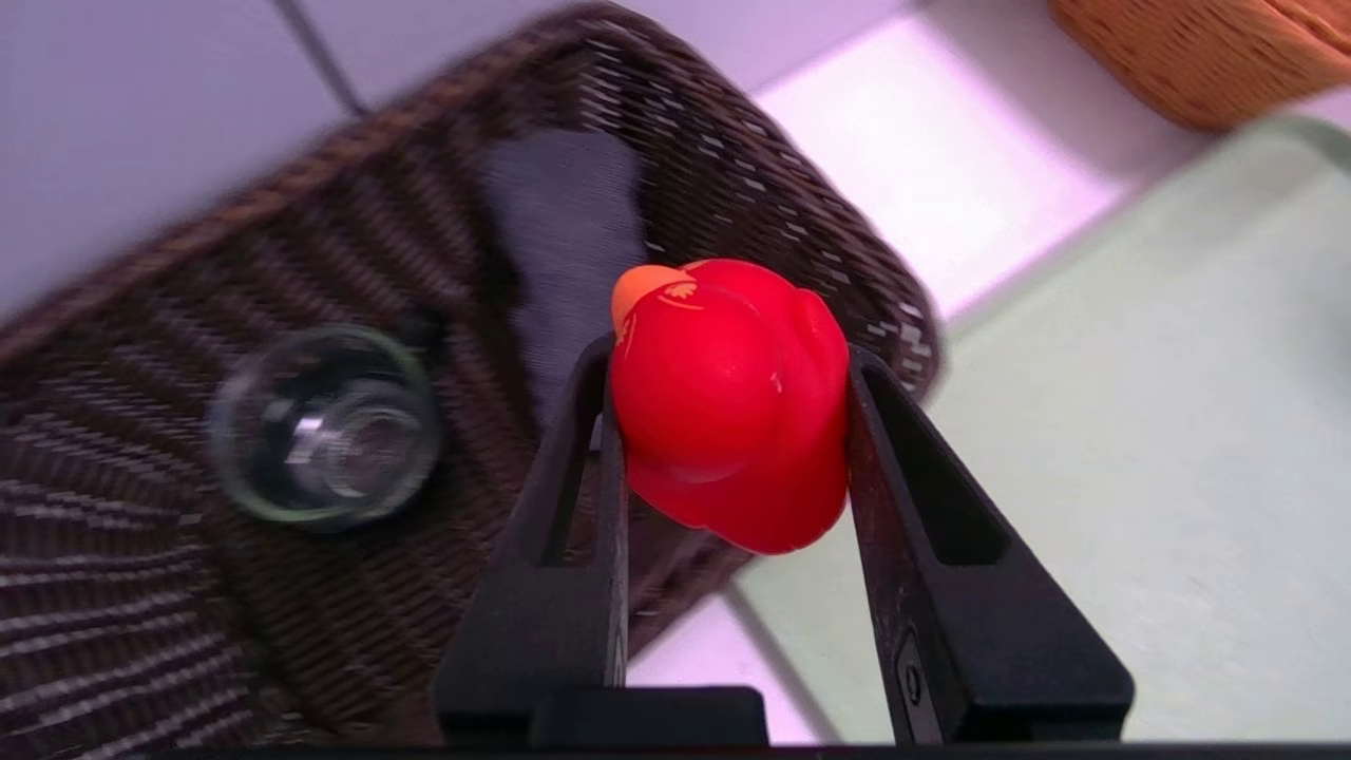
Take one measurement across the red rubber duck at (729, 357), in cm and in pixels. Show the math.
Actual size ≈ 4.8 cm
Edges: (726, 540), (731, 259)
Apparent size = √((731 - 726)² + (540 - 259)²) = 281 px
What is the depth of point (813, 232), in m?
0.228
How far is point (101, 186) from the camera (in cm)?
21.1
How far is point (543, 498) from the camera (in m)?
0.087
